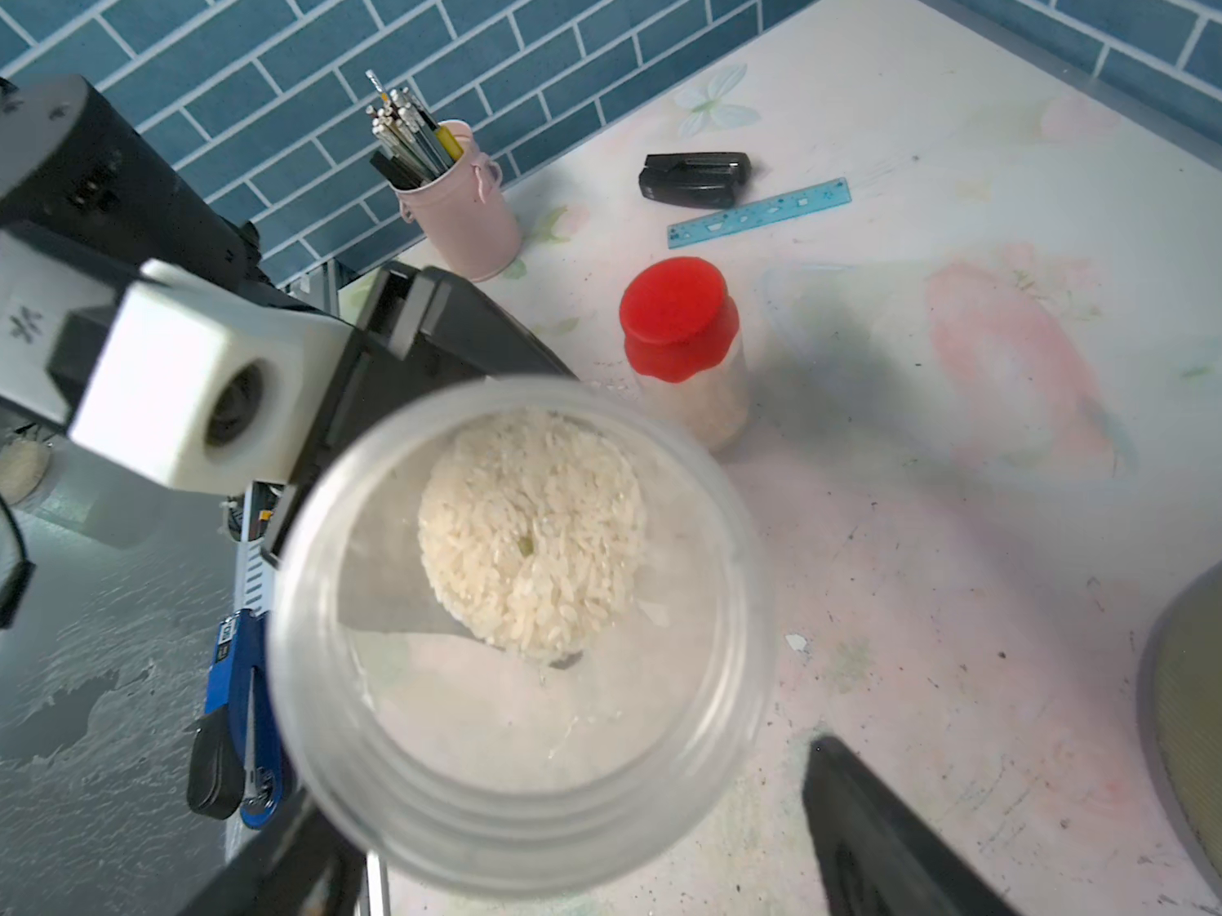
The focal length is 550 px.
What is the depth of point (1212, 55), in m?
0.39
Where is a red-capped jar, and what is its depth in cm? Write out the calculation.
Pixel: (676, 304)
Opposite edges: (631, 365), (741, 346)
Size in pixels = √((741 - 631)² + (365 - 346)²) = 112 px
Physical size ≈ 6.8 cm
Distance from the camera = focal length · physical size / size in pixels = 550 · 6.8 / 112 = 33.4 cm
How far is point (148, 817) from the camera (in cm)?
44.8
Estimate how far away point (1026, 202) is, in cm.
43.0
